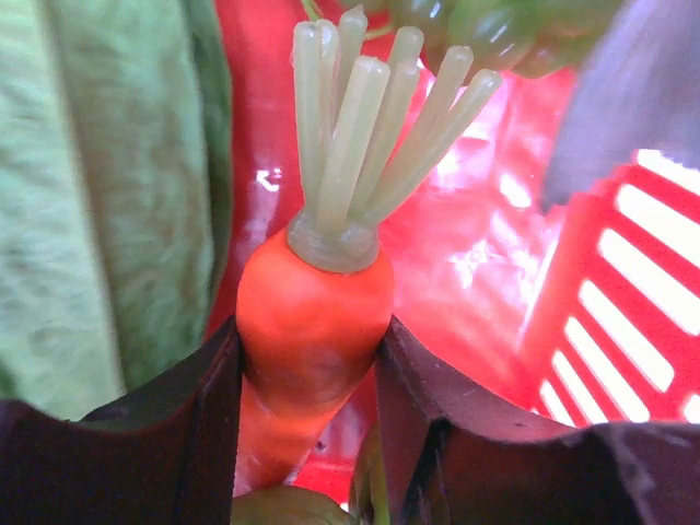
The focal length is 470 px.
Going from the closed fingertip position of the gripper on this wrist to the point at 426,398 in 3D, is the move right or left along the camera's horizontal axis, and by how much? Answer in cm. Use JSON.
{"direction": "right", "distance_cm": 2.5}

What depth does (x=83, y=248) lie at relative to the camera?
4.14 inches

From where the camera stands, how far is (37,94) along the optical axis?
95 mm

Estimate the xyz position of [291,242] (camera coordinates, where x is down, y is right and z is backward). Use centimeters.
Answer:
(-0.5, -1.4, -10.9)

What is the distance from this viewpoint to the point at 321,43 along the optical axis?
0.089 m

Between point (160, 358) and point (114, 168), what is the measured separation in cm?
5.1

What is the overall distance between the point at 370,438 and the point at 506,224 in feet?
0.300

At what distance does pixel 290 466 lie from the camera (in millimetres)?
151

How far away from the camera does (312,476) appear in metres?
0.217

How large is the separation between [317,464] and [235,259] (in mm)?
110

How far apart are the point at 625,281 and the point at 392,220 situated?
2.77 inches

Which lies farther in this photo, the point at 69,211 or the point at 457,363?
the point at 457,363

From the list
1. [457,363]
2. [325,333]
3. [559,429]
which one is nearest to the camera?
[559,429]

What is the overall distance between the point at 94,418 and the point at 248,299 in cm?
4.8

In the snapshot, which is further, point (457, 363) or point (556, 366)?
point (457, 363)

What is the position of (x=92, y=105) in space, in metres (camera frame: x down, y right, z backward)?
(-0.035, -0.057, -0.099)

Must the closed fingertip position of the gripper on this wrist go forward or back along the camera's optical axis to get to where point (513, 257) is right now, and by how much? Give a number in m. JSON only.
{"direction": "forward", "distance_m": 0.020}

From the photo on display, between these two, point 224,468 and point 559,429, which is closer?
point 559,429

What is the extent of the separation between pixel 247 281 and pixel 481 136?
8.6cm

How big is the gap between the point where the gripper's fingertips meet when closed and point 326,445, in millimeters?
91

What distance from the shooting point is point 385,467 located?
12.5cm

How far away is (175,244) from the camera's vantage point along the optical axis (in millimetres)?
116

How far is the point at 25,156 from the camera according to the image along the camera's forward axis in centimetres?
9.8

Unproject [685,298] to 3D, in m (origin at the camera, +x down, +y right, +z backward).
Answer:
(0.008, 0.080, -0.118)

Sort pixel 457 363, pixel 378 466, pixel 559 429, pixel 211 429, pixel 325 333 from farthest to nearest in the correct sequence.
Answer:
pixel 457 363, pixel 378 466, pixel 325 333, pixel 211 429, pixel 559 429

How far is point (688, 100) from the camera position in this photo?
117 mm

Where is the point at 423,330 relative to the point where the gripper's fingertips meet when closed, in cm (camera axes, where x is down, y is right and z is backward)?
(0.7, 4.0, -3.6)
